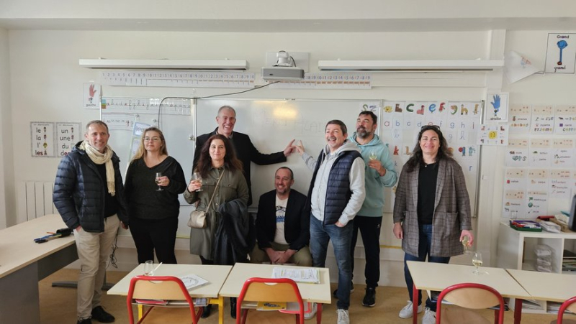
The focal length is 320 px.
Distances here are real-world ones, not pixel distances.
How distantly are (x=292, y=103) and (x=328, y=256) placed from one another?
64.9 inches

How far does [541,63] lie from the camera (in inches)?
125

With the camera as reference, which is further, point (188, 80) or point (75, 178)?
point (188, 80)

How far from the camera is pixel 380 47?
3271 mm

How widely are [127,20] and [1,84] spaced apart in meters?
1.61

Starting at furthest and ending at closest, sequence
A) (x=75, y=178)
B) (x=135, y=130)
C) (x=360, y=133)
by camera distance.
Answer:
(x=135, y=130)
(x=360, y=133)
(x=75, y=178)

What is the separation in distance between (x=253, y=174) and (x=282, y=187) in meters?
0.54

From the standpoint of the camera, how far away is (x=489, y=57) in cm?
316

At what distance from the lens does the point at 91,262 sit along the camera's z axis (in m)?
2.47

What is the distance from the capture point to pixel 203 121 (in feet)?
11.3

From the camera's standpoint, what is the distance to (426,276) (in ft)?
6.63

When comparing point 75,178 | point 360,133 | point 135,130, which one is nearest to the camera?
point 75,178

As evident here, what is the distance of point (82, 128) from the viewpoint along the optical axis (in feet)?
11.7

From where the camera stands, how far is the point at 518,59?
316 centimetres

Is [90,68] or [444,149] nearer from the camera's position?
[444,149]

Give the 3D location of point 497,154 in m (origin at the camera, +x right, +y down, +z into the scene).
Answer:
(2.11, -0.07, 3.25)

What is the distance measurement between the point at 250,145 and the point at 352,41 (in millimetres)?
1482

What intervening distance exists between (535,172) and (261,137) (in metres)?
2.79

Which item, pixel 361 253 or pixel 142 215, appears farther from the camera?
pixel 361 253

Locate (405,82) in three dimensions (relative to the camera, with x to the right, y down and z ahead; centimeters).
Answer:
(118, -80, 325)

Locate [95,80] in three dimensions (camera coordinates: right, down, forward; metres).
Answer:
(-2.08, -0.88, 3.50)

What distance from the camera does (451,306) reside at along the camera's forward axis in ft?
8.04

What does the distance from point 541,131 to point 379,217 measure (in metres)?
1.87
